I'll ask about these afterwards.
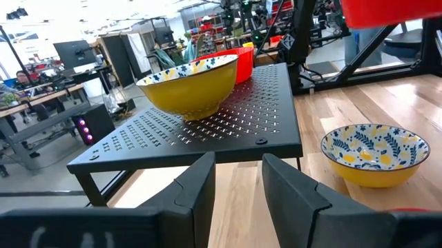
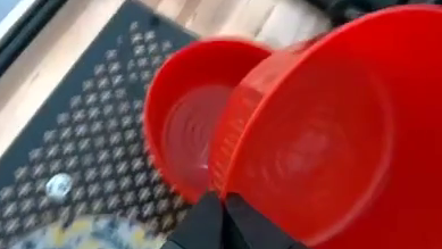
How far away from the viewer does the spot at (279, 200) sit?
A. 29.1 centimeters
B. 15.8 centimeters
B.

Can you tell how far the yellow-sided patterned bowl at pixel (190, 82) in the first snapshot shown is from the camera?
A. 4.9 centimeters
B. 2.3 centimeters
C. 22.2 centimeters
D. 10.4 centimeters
C.

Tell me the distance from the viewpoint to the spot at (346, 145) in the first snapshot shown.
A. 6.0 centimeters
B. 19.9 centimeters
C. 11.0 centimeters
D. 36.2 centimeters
D.

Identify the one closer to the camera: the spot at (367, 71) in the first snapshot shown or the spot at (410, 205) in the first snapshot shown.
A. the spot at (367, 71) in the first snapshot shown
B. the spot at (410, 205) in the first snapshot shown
B.

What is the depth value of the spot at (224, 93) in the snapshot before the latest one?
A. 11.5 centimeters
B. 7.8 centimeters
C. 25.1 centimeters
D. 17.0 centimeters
C.

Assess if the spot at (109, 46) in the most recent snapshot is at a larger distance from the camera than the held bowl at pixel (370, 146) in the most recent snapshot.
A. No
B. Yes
B.

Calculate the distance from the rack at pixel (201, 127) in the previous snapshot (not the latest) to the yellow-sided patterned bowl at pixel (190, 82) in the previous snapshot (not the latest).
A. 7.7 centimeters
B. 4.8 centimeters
B.

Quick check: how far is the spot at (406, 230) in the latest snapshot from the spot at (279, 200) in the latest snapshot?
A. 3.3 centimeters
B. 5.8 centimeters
B.

